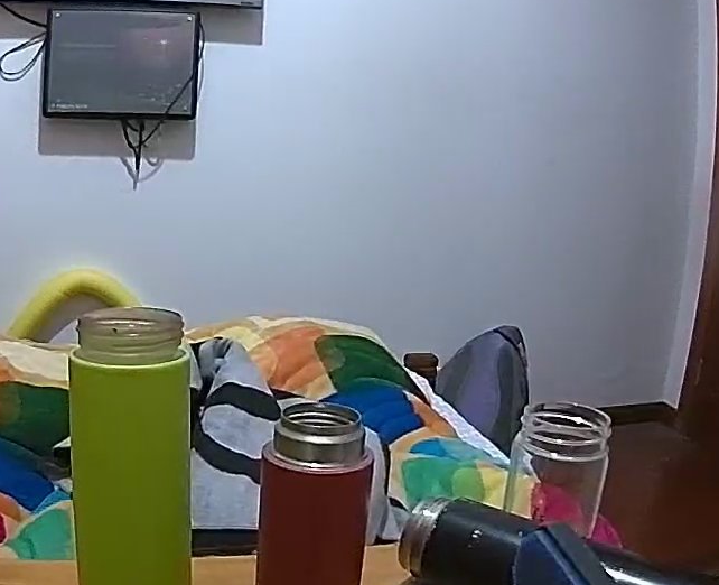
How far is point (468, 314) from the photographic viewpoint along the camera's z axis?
2.18m

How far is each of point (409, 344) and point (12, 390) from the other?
1440 mm

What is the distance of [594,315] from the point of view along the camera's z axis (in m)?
2.37

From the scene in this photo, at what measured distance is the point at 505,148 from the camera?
2114mm

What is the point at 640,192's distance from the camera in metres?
2.34

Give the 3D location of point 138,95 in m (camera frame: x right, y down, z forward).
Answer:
(-0.550, -0.511, 1.649)

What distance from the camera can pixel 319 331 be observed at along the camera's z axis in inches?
45.20

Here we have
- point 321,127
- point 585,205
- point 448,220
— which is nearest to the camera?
point 321,127

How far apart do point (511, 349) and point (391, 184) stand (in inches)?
23.29

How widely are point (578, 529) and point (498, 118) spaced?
182.8 cm

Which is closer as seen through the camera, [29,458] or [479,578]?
[479,578]

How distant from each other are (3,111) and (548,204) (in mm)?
1671

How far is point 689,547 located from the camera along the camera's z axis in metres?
1.68

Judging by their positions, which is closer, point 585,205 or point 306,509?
point 306,509

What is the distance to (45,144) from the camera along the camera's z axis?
64.82 inches

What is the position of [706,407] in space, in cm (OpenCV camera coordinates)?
(134.1, 40.7, 237.1)

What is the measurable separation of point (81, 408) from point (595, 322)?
2292mm

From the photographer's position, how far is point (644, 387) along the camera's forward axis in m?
2.54

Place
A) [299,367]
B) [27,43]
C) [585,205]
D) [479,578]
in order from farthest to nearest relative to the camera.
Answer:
1. [585,205]
2. [27,43]
3. [299,367]
4. [479,578]

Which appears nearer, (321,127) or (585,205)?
(321,127)

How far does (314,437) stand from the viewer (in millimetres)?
345

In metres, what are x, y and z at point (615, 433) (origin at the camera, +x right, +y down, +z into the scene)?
(1.004, 0.519, 2.500)

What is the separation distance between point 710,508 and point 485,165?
1295 millimetres
